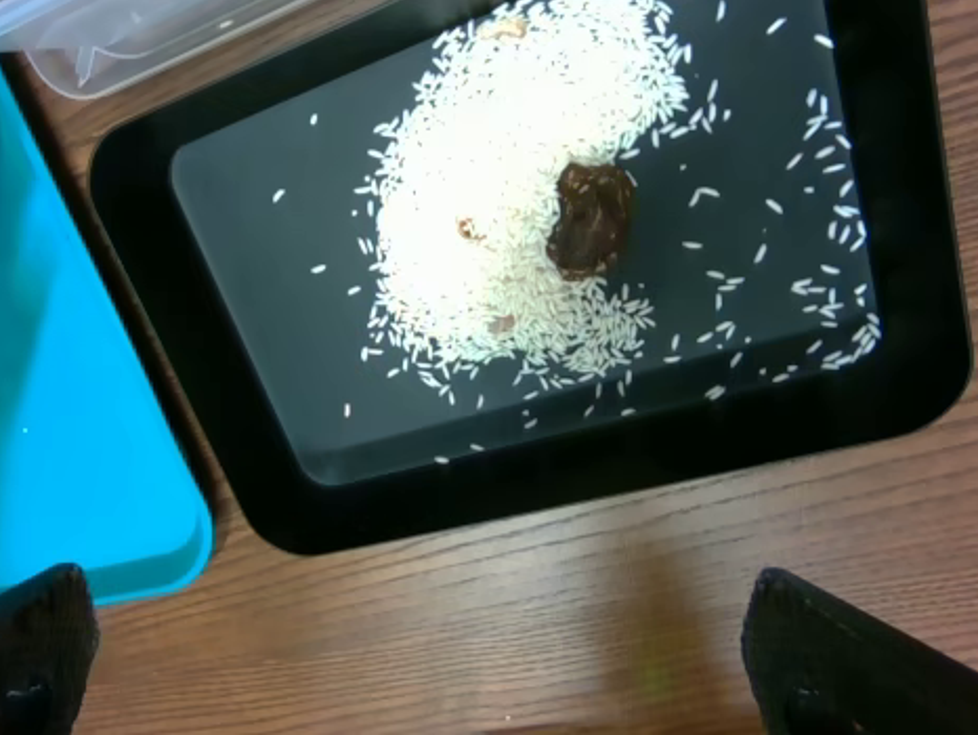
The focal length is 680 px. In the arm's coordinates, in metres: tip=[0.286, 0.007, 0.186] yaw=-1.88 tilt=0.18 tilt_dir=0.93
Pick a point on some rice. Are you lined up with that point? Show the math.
Rice: at (485, 213)
Going straight down, the gripper lands at: (499, 270)
Offset right in the image ~ -0.007 m
Offset up in the image ~ 0.022 m
Image right, in the arm's axes = (cos(yaw), sin(yaw)) = (cos(-1.88), sin(-1.88)) = (-0.304, -0.953)
Image up, in the arm's axes = (-sin(yaw), cos(yaw)) = (0.953, -0.304)
Move = offset right * image right + offset up * image up = -0.007 * (-0.304, -0.953) + 0.022 * (0.953, -0.304) = (0.023, 0.000) m
New position = tip + move = (0.286, 0.007) + (0.023, 0.000) = (0.309, 0.007) m
Distance to move = sqrt(0.023**2 + 0.000**2) = 0.023 m
Lined up (within 0.02 m)? 0.023 >= 0.02, so no
